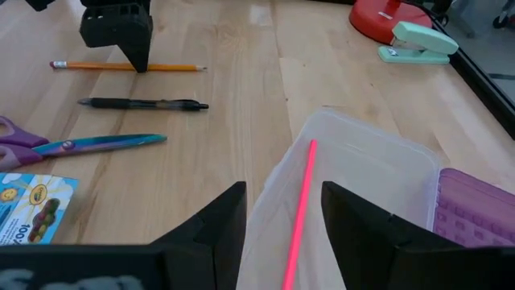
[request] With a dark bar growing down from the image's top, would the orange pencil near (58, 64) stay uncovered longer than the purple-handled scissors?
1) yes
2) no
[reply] 2
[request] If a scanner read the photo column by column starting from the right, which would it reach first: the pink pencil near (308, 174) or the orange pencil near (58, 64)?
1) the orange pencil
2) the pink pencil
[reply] 2
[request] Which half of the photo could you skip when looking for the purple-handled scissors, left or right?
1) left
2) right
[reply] 2
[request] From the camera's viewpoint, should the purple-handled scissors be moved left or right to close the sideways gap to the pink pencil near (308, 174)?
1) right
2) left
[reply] 1
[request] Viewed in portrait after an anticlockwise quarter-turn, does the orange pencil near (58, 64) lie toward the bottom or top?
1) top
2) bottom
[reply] 2
